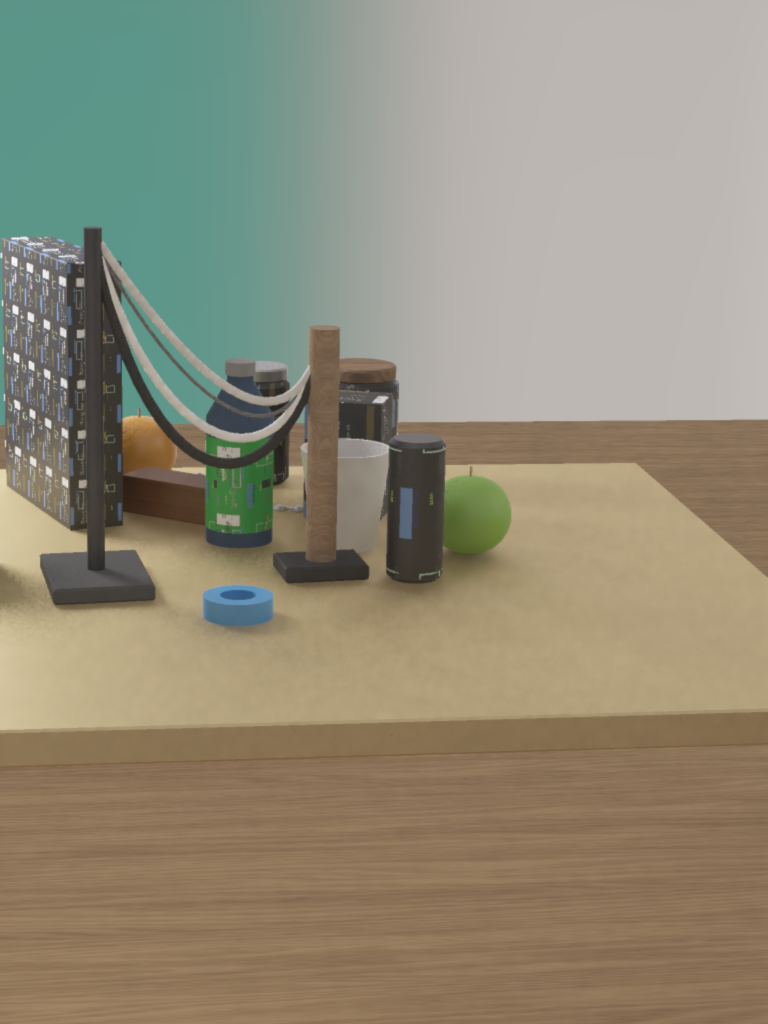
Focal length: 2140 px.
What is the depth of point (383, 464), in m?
2.082
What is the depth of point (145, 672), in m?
1.728
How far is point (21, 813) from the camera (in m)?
3.595
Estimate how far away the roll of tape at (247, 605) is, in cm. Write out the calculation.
Physical size ≈ 6.0 cm
Opposite edges: (203, 605), (272, 605)
Size in the image = 272 - 203 = 69 px
Depth = focal length × physical size / size in the image = 2140 × 6.0 / 69 = 186.1 cm
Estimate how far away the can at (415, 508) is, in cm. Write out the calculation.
Physical size ≈ 13.9 cm
Opposite edges: (414, 583), (417, 433)
Size in the image = √((417 - 414)² + (583 - 433)²) = 150 px
Depth = focal length × physical size / size in the image = 2140 × 13.9 / 150 = 198.3 cm
